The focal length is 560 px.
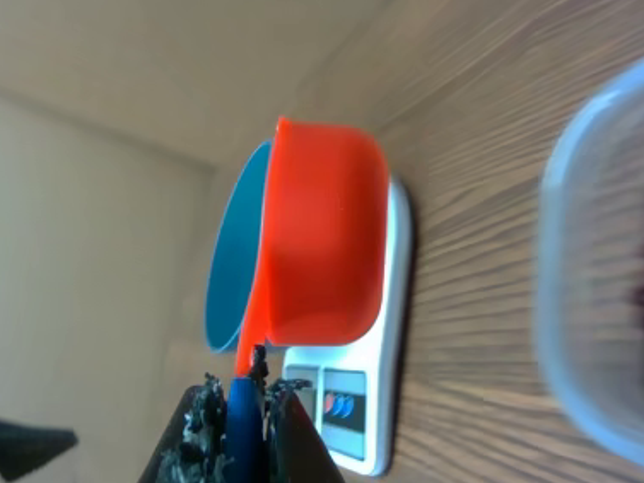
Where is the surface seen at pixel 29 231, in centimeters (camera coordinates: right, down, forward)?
(-56.4, -1.9, 101.5)

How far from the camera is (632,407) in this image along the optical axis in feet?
0.55

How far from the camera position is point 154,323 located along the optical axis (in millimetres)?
1129

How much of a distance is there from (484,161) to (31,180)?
94.1cm

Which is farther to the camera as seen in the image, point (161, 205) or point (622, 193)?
point (161, 205)

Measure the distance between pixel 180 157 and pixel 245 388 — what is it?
1137mm

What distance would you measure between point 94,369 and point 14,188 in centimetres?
38.6

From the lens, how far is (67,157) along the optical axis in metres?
1.05

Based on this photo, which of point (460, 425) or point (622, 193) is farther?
point (460, 425)

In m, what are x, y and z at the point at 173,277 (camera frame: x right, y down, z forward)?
(-0.316, 0.076, 1.155)

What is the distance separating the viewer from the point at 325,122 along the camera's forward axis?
64.1 centimetres

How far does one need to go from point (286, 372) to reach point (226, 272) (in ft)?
0.34

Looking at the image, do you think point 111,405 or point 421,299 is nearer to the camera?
point 421,299

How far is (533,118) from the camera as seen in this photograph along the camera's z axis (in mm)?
325

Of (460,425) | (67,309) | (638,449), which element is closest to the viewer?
(638,449)

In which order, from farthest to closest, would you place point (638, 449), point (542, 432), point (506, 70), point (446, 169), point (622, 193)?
1. point (446, 169)
2. point (506, 70)
3. point (542, 432)
4. point (622, 193)
5. point (638, 449)

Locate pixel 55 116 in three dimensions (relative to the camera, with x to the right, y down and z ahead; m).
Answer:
(-0.530, -0.248, 1.042)

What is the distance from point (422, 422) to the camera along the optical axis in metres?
0.34

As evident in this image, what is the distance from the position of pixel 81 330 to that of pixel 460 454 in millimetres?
929

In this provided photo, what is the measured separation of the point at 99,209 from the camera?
1081mm

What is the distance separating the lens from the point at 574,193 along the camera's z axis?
0.623ft

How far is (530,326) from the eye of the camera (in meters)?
0.29

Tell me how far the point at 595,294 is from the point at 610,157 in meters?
0.04
